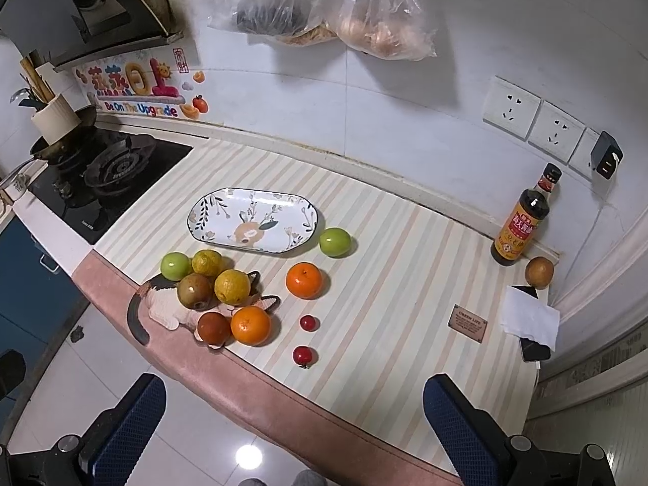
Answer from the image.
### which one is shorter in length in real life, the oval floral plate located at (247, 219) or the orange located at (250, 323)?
The orange.

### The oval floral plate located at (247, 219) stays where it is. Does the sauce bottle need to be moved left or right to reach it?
Left.

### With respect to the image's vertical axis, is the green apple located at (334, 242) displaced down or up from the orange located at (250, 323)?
Up.

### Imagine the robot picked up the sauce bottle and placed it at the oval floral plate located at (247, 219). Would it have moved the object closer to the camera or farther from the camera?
Farther.

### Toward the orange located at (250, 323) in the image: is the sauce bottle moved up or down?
Down.

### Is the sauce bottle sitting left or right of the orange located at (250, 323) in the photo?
Right.

